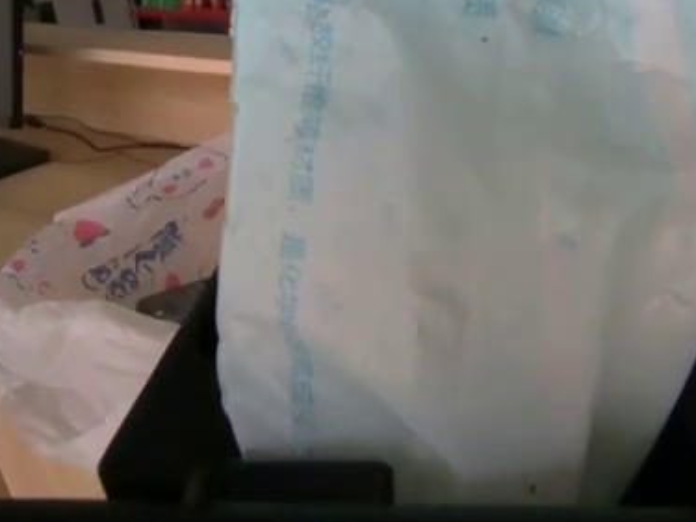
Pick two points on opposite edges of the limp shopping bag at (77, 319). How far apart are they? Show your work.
Physical span ≈ 23.5 cm
Endpoints: (16, 422), (172, 160)
Span in pixels = √((172 − 16)² + (422 − 160)²) = 305 px
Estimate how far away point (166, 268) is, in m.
0.582
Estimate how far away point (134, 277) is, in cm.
56.5
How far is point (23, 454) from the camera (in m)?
0.482
